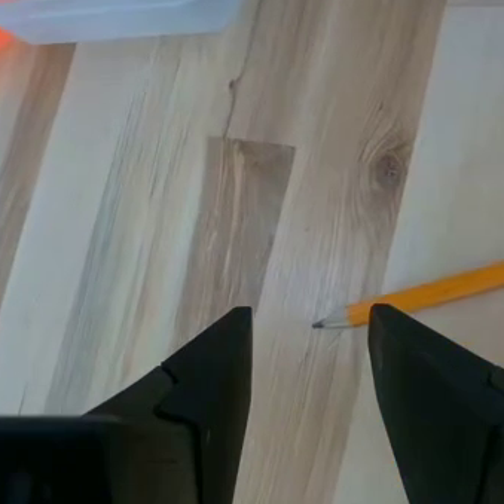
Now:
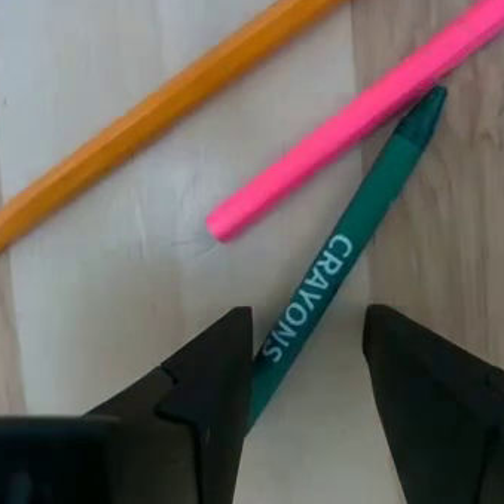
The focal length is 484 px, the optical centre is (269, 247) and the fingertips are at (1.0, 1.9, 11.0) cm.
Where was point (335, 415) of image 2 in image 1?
out of view
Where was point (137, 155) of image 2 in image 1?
[497, 291]
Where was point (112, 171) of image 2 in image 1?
[472, 296]
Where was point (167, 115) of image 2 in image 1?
out of view
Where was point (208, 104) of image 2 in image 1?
out of view
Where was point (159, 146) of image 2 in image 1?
out of view
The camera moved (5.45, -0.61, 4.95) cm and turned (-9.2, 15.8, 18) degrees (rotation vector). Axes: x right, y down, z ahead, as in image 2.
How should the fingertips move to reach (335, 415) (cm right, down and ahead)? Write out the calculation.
Same point in image 1: out of view, so can't triangulate
Depth ≈ 11.0 cm
Right of the camera = (x - centre x) * depth / focal length = (335 - 269) * 11.0 / 484 = 1.5 cm
Down from the camera = (y - centre y) * depth / focal length = (415 - 247) * 11.0 / 484 = 3.8 cm
From the fingertips = (right, down, depth) - fingertips = (1.5, 3.8, 11.0) - (1.0, 1.9, 11.0) = (0.5, 1.9, 0.0) cm
Between the fingers? no
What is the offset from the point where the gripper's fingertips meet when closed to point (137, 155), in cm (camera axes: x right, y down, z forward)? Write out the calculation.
Same point in image 1: (497, 291)
Lens distortion: small
Without the rotation = (497, 291) rotated by (9.2, -15.8, -18) degrees = (343, 166)
Disparity in x = 343 - 137 = 206 px
Pixels from centre = 343 - 269 = 74 px
Depth = (focal length * move right - pixels from centre * move ahead) / disparity = (484 * 5.45 - 74 * 4.95) / 206 = (2637.8 - 366.3) / 206 = 2271.5 / 206 = 11.0 cm
Right of the camera = (x - centre x) * depth / focal length = (137 - 269) * 11.0 / 484 = -3.0 cm
Down from the camera = (y - centre y) * depth / focal length = (155 - 247) * 11.0 / 484 = -2.1 cm
From the fingertips = (right, down, depth) - fingertips = (-3.0, -2.1, 11.0) - (1.0, 1.9, 11.0) = (-4.0, -4.0, 0.0) cm
Between the fingers? no
